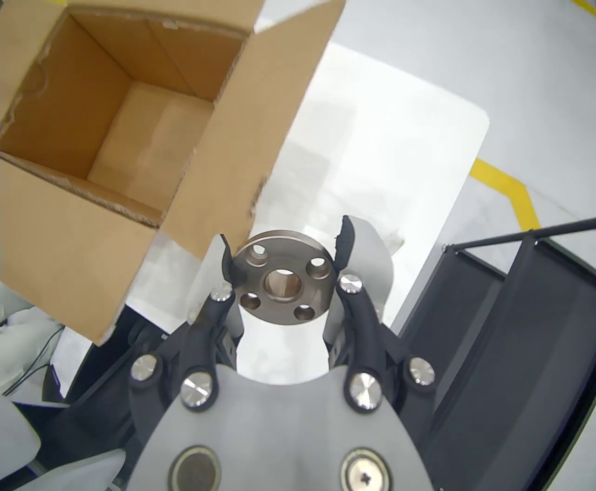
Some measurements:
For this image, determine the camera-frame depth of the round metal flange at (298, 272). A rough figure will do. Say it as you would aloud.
eleven centimetres

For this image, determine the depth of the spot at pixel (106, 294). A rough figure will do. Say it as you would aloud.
twenty centimetres

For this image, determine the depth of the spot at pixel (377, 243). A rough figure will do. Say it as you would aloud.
ten centimetres

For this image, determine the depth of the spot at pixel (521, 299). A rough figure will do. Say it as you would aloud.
fifty-three centimetres

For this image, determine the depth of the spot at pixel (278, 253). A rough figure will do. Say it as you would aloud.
eleven centimetres

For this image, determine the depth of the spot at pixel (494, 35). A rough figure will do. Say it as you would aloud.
one hundred three centimetres

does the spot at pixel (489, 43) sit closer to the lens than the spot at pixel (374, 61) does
no

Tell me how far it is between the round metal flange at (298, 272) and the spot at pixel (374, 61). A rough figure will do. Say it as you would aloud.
forty-seven centimetres

